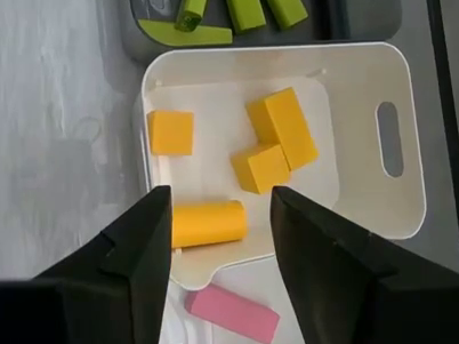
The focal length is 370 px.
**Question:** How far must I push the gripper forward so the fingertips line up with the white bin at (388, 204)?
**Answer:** Something like 6.1 inches.

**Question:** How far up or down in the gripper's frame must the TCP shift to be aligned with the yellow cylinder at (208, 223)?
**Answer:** Move the gripper 3.7 inches down.

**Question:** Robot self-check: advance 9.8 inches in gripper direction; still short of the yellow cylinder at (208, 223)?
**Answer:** Nope

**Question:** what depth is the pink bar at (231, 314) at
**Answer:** That's 11.3 inches.

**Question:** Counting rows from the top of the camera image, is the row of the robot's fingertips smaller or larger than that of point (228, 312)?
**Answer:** The row number is smaller for the robot's fingertips.

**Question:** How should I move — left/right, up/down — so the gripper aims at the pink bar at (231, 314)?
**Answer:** 1.1 inches right and 6.7 inches down, roughly.

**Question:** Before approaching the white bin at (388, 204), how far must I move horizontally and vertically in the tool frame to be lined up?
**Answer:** You'd move 5.9 inches right and 3.5 inches down.

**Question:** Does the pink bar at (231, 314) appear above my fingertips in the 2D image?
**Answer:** Nope.

